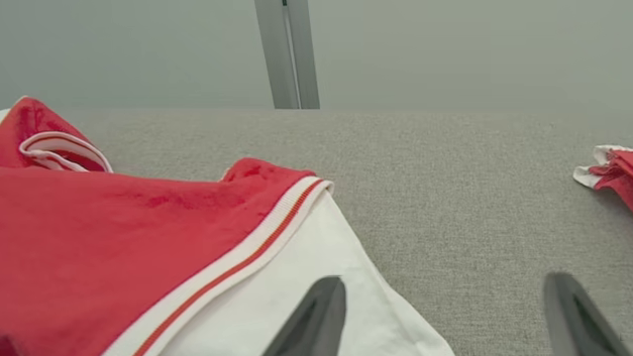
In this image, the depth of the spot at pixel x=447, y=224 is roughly 29.2cm.
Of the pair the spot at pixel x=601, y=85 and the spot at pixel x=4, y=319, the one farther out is the spot at pixel x=601, y=85.
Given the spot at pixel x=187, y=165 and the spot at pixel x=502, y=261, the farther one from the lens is the spot at pixel x=187, y=165.
